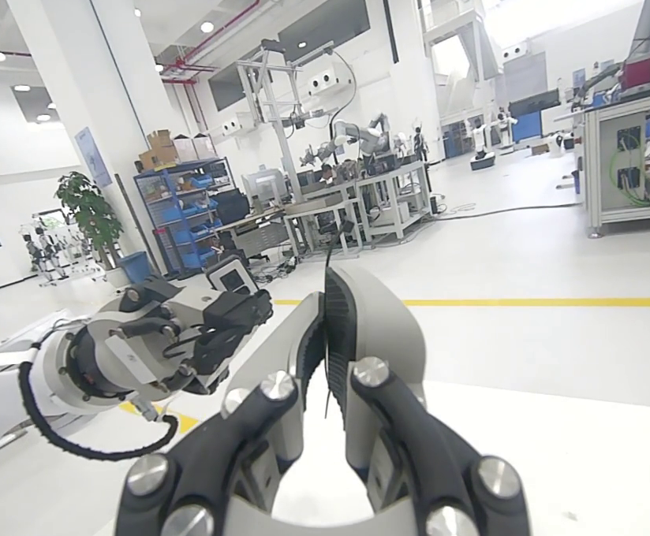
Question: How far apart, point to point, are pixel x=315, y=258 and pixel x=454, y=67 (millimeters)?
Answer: about 4383 millimeters

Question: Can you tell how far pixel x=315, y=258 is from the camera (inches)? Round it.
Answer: about 164 inches

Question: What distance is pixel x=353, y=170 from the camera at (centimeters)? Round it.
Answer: about 403 centimeters

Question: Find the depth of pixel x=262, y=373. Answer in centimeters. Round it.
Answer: about 9 centimeters

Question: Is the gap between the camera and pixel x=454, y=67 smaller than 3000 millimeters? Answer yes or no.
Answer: no

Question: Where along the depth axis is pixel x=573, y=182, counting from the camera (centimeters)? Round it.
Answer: about 406 centimeters

